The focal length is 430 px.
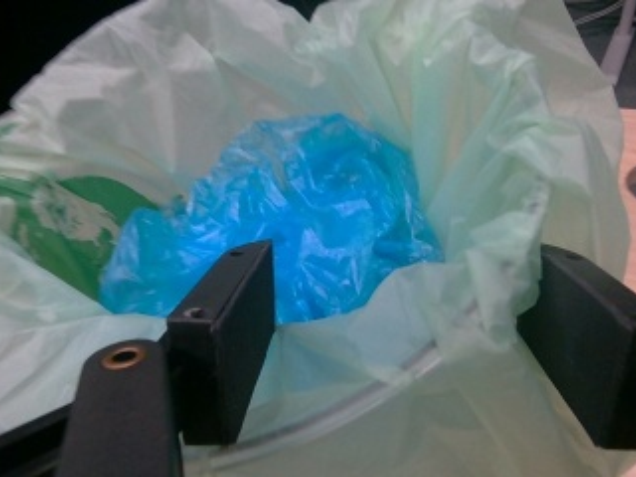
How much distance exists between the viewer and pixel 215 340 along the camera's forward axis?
2.59 inches

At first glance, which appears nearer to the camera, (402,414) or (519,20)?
(402,414)

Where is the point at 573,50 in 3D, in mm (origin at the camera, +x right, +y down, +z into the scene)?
(72, -53, 115)

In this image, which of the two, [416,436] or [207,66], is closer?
[416,436]

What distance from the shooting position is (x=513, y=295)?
2.99 inches

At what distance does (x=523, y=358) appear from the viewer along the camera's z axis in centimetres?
7.8

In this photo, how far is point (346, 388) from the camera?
0.258 ft

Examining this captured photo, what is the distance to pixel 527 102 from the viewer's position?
94 mm

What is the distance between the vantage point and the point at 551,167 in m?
0.08

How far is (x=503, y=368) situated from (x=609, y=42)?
196.7cm

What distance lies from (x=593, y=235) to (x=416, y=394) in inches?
1.98

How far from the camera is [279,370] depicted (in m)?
0.09

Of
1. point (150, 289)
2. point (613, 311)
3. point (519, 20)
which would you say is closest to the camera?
point (613, 311)

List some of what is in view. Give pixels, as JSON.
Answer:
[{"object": "bunched green film", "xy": [491, 259]}]

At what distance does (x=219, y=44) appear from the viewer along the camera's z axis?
7.52 inches

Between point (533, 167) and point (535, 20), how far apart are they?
0.06m

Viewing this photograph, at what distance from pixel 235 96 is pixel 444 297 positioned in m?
0.15

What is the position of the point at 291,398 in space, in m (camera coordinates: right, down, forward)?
(-0.005, 0.031, 0.083)
